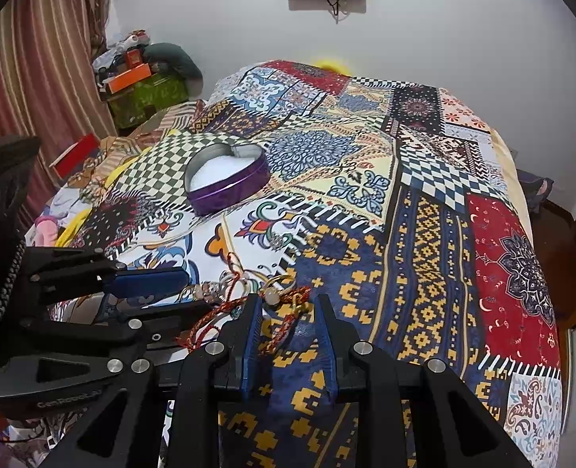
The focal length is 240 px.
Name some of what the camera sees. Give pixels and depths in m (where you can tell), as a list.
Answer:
- striped curtain (34, 59)
- red cord (292, 297)
- patterned cloth (430, 217): 0.210 m

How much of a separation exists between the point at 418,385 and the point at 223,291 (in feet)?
0.404

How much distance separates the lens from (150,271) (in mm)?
137

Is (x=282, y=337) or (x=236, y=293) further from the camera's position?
(x=236, y=293)

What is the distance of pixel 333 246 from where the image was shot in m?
0.175

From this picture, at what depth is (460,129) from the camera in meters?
0.441

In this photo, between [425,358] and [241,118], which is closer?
[425,358]

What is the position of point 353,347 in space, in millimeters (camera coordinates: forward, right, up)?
(78, 23, -40)

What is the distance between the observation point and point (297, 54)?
1.147 m

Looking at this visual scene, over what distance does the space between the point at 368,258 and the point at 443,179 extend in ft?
0.535

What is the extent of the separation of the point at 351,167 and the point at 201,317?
19.1 cm

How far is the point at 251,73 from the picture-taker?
541mm

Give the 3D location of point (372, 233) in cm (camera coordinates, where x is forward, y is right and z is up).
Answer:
(18.7, 6.7, 0.1)

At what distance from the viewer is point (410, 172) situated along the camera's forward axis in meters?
0.234

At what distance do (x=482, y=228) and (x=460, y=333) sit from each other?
13.7 centimetres

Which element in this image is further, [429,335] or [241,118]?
[241,118]

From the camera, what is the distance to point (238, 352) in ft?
0.251

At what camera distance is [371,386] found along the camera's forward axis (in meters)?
0.059
